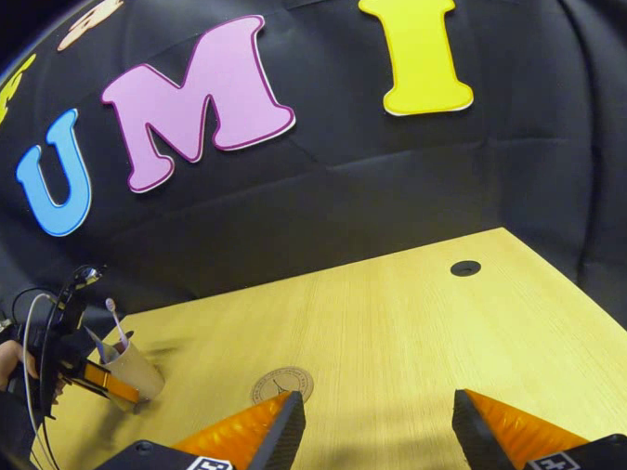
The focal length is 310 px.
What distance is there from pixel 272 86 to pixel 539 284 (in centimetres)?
56.0

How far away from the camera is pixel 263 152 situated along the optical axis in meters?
0.521

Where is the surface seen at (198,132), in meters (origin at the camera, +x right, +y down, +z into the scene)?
(-0.220, -0.219, 0.502)

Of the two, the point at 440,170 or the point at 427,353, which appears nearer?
the point at 427,353

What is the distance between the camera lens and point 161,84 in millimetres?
454

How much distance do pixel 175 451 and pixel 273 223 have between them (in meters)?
0.532

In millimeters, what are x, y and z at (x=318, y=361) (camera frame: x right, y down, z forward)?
(1, 184, 355)

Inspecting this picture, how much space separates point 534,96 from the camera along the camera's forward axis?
391mm

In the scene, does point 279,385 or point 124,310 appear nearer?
point 279,385

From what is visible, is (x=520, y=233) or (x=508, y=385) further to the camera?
(x=520, y=233)

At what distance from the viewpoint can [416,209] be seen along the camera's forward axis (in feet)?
1.797

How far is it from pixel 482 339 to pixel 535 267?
0.652ft

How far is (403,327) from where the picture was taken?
364 mm

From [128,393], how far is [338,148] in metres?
0.582

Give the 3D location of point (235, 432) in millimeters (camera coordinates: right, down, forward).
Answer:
(-37, 89, 96)

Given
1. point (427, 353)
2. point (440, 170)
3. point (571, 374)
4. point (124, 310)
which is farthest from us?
point (124, 310)

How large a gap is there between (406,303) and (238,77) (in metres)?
0.518

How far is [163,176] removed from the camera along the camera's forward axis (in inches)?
21.27

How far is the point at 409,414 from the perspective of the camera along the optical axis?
0.228m

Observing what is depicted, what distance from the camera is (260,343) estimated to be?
0.438m

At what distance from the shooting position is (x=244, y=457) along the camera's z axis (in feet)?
0.254

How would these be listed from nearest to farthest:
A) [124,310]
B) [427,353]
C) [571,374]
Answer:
[571,374]
[427,353]
[124,310]

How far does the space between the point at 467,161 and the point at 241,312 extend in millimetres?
540
